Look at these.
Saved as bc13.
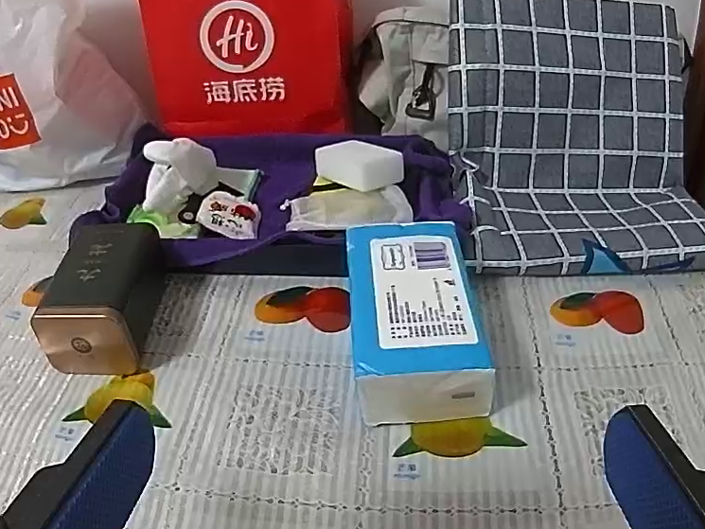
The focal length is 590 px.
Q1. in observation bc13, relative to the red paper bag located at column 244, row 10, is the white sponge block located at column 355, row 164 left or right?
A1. right

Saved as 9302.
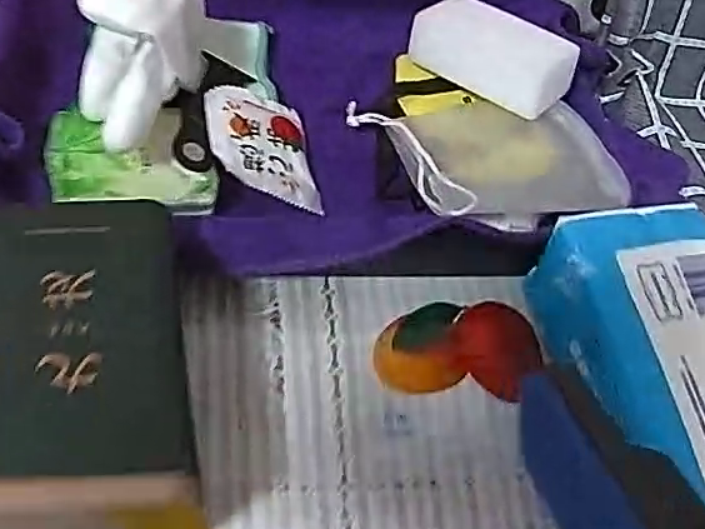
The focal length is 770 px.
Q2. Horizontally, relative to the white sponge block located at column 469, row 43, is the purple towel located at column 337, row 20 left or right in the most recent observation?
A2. left

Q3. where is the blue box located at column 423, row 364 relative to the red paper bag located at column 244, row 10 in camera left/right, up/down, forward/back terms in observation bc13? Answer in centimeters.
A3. 17.3 centimetres right, 32.7 centimetres down, 22.6 centimetres back

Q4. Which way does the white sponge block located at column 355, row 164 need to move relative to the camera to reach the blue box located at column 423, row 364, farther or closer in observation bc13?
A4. closer

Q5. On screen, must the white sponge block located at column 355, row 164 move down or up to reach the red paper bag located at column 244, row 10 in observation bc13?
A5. up

